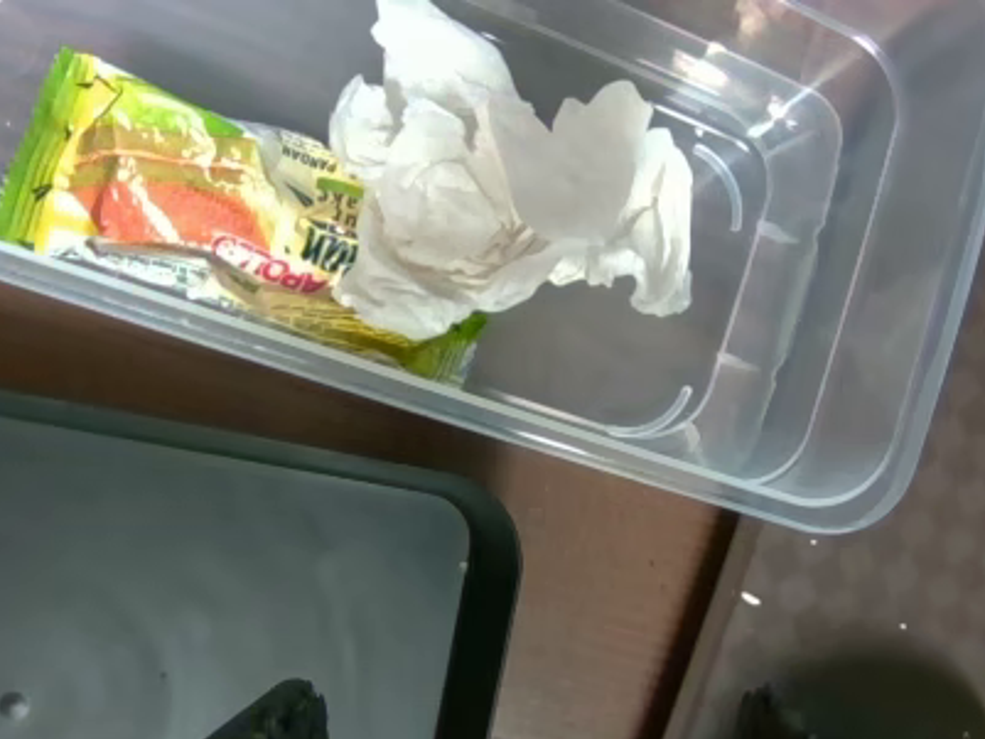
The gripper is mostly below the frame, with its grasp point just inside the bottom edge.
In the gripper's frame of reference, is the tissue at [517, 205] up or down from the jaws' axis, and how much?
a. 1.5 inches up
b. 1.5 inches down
a

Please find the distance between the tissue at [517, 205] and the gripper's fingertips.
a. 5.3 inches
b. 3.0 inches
a

